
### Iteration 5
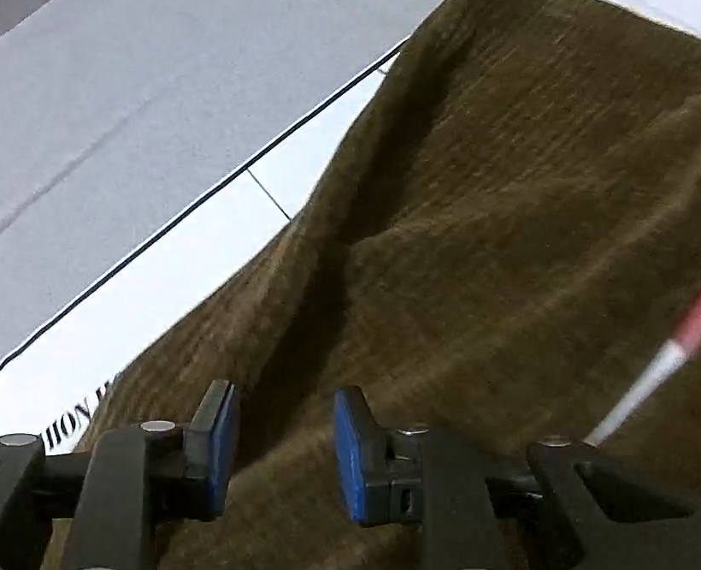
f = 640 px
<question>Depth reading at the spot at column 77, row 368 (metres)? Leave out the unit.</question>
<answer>0.324</answer>
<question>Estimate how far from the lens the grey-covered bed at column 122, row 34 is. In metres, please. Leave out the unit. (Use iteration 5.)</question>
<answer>0.525</answer>
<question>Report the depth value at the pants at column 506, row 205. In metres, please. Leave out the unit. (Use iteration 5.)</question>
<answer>0.262</answer>

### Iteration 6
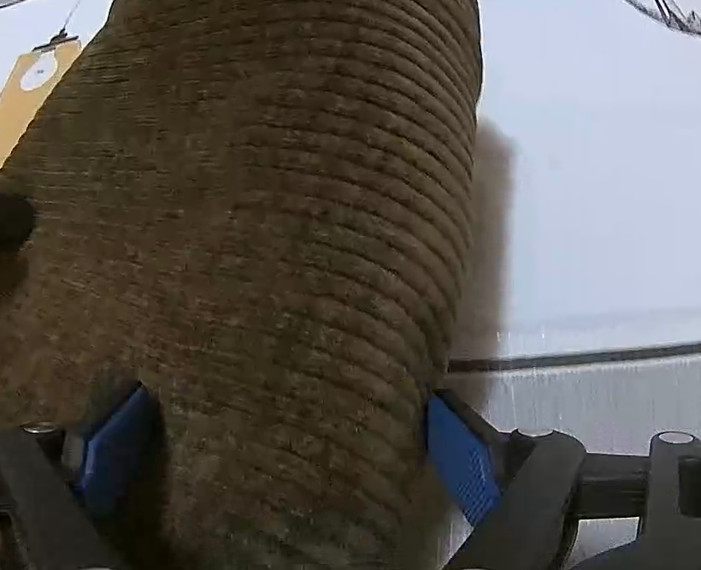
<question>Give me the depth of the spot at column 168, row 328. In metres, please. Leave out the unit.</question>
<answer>0.145</answer>
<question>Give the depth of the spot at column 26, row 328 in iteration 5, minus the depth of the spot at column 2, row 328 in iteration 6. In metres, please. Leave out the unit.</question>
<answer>0.198</answer>
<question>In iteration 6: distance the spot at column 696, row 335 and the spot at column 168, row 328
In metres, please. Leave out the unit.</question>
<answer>0.182</answer>
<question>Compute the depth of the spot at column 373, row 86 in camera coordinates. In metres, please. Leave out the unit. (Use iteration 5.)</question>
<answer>0.359</answer>
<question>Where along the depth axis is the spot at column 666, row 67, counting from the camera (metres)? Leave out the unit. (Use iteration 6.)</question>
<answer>0.276</answer>
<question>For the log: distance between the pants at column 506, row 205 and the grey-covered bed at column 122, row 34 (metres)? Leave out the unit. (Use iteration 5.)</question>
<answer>0.424</answer>
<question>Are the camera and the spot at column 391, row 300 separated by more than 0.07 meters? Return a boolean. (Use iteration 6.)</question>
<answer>true</answer>
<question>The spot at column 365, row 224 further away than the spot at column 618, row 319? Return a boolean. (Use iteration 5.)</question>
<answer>true</answer>
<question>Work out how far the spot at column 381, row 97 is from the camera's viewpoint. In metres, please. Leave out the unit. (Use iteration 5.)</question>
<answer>0.302</answer>
